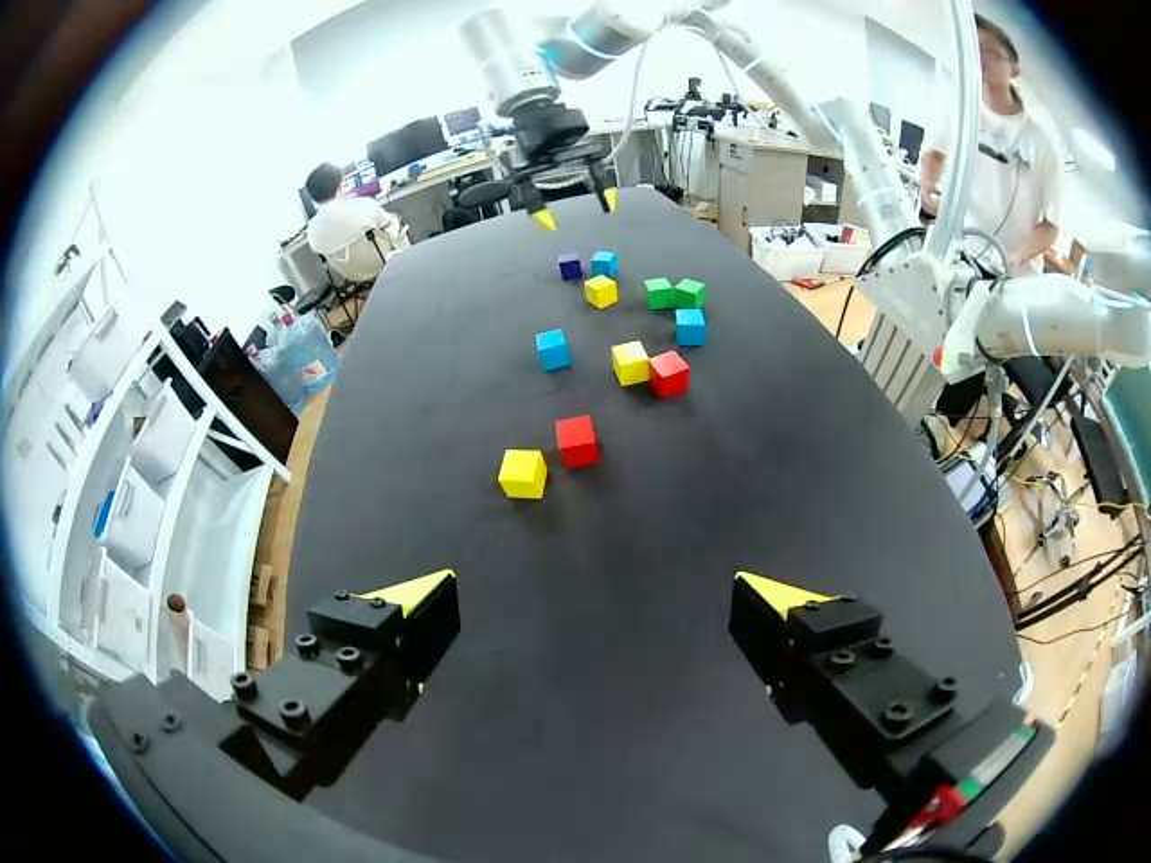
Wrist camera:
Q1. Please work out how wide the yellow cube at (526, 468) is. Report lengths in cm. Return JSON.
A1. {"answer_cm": 3.8}

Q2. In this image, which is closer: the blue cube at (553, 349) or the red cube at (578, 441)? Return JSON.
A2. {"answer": "red cube"}

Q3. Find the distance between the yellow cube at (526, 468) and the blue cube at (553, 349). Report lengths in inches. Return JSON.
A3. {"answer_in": 5.9}

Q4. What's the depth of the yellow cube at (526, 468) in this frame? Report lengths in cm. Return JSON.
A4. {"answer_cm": 30.2}

